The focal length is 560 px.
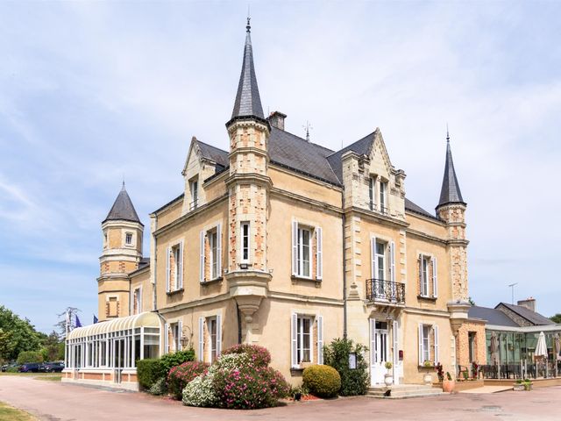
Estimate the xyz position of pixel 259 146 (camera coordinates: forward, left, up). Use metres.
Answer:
(19.33, 0.71, 2.18)

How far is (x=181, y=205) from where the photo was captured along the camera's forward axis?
2412cm

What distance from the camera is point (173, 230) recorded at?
80.6ft

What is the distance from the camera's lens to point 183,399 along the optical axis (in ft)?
58.2

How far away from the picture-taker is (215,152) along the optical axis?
23.8m

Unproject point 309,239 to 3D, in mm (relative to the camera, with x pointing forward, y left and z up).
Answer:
(20953, -1094, -1062)

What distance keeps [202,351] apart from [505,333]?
2058 centimetres

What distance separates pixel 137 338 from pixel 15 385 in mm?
8898

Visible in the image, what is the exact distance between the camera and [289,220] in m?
20.2

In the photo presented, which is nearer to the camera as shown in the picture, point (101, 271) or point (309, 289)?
point (309, 289)

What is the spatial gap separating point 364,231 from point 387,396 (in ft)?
20.5

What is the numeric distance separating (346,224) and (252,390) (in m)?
8.25

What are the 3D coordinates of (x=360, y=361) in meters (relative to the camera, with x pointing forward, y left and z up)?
(20.30, -2.90, -5.46)

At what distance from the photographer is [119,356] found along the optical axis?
25594 mm

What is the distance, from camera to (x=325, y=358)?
20.1m

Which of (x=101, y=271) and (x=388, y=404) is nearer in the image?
(x=388, y=404)

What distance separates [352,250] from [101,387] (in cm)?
1391

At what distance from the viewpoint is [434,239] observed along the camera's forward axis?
26.7m

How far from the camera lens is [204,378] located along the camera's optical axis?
1759cm

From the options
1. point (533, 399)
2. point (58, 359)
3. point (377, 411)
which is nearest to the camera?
point (377, 411)

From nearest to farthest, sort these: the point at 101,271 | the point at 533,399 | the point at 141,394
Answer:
the point at 533,399, the point at 141,394, the point at 101,271

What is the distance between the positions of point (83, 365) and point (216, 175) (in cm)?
1559
